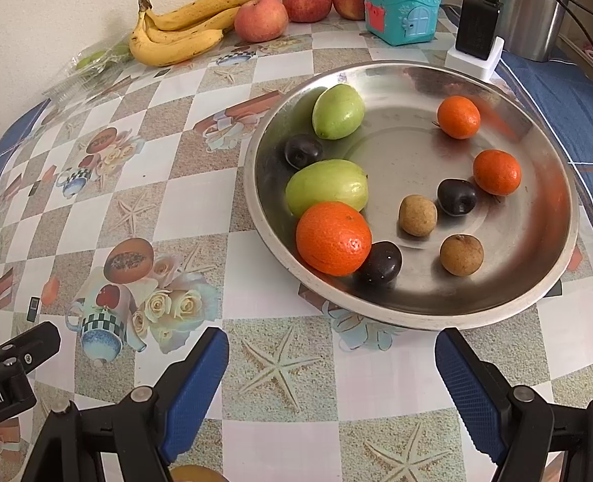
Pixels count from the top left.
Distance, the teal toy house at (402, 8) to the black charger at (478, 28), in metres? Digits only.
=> 0.093
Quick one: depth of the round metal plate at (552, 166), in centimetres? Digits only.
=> 16.2
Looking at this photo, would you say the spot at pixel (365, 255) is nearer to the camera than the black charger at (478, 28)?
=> yes
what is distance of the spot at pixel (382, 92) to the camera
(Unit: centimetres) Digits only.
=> 24.2
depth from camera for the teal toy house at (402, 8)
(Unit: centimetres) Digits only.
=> 25.4
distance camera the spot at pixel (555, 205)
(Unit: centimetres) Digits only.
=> 15.4
